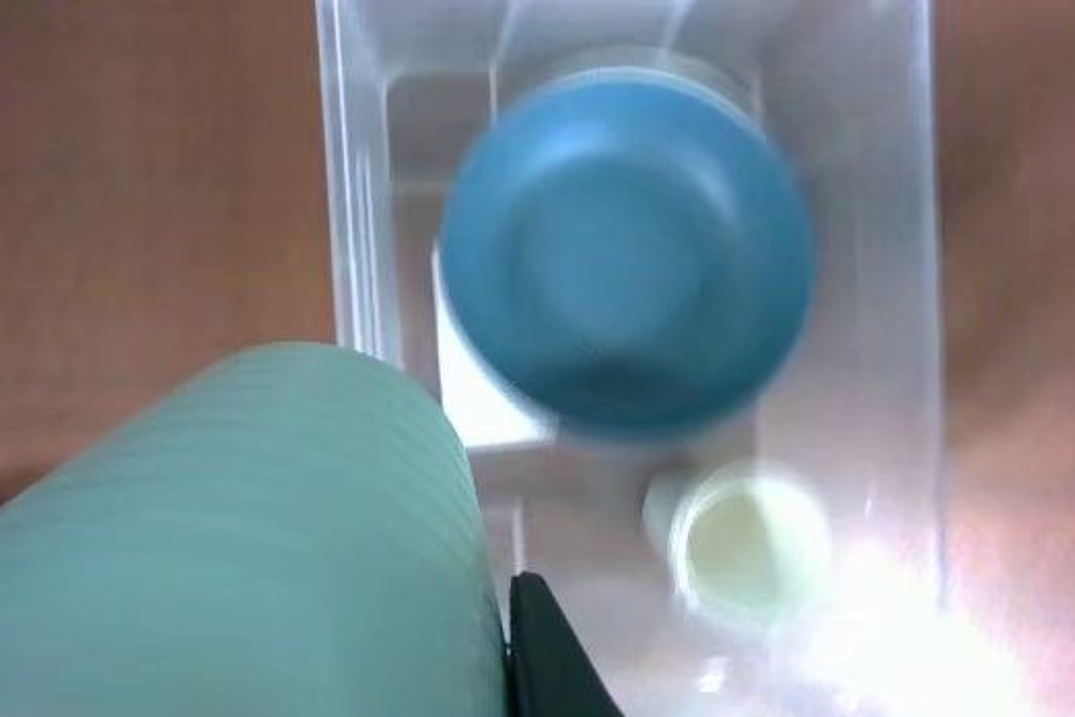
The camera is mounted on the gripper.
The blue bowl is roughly 7.9 inches across.
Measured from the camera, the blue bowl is 15.8 inches away.
